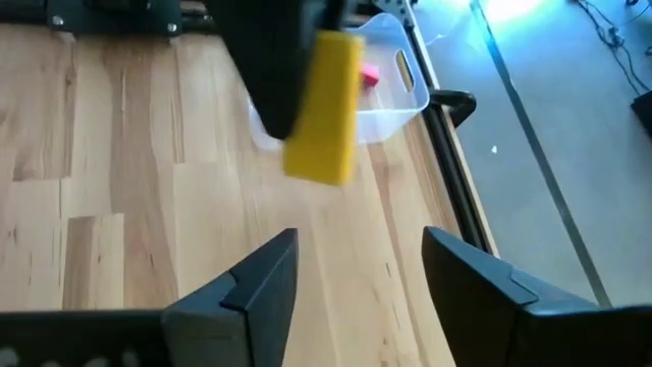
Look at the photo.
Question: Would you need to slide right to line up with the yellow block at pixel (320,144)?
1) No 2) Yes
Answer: 1

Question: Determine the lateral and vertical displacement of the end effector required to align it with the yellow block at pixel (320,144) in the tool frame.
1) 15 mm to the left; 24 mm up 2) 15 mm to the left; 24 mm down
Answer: 1

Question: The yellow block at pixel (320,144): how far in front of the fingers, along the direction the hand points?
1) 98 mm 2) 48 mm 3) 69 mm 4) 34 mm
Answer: 4

